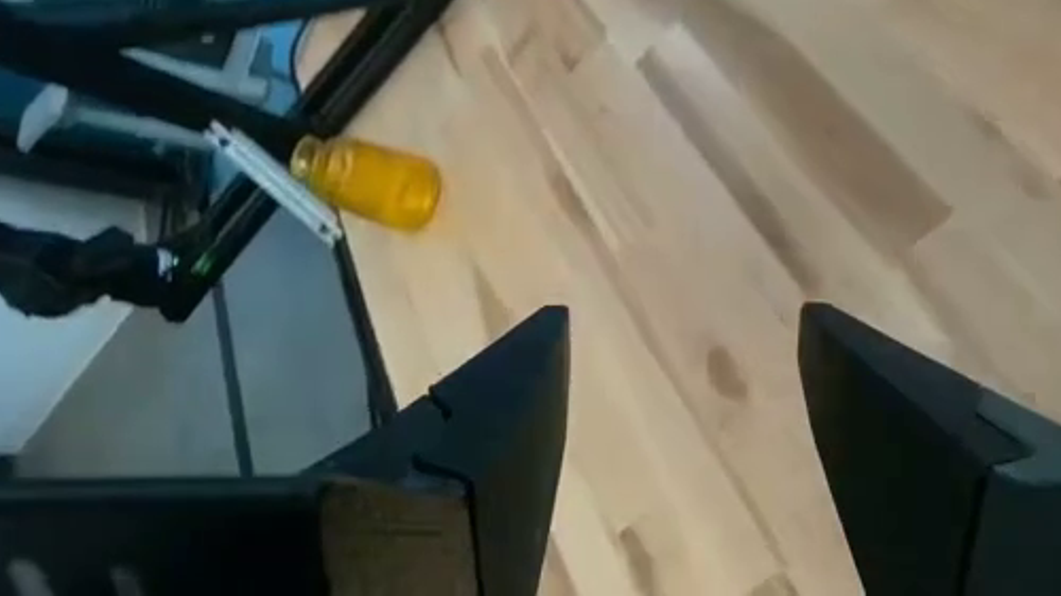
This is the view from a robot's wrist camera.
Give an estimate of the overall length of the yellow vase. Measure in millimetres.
About 116 mm.
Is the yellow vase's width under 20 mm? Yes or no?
No.
